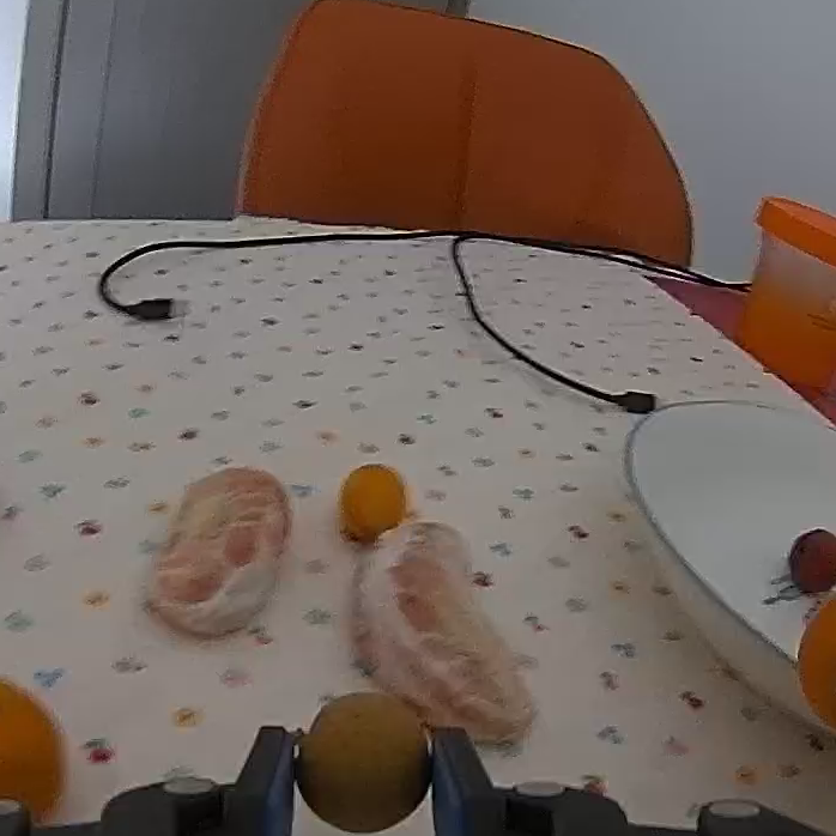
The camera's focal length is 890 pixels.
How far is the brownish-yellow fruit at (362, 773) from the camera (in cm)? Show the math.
True size: about 2.3 cm
Edges: (360, 834), (367, 691)
Size in pixels = sqrt((367 - 360)^2 + (834 - 691)^2) = 143 px
Distance from the camera = focal length * true size / size in pixels = 890 * 2.3 / 143 = 14.3 cm
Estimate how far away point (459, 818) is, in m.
0.107
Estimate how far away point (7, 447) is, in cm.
30.4
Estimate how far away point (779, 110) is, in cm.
100.8
